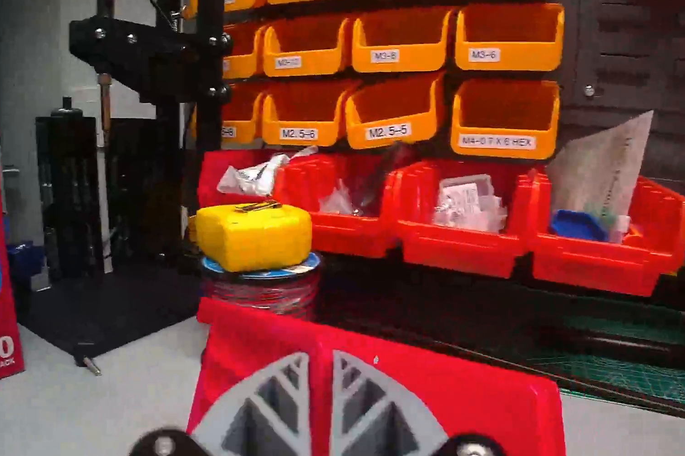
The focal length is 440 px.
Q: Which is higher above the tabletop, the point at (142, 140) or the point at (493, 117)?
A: The point at (493, 117).
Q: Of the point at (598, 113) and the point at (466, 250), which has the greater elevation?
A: The point at (598, 113).
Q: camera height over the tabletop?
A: 18.7 centimeters.
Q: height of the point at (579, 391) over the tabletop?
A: 0.0 centimeters.
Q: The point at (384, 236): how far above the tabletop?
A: 10.1 centimeters.
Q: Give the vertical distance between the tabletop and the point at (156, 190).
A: 10.2 centimeters.
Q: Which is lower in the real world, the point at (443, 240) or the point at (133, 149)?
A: The point at (443, 240).
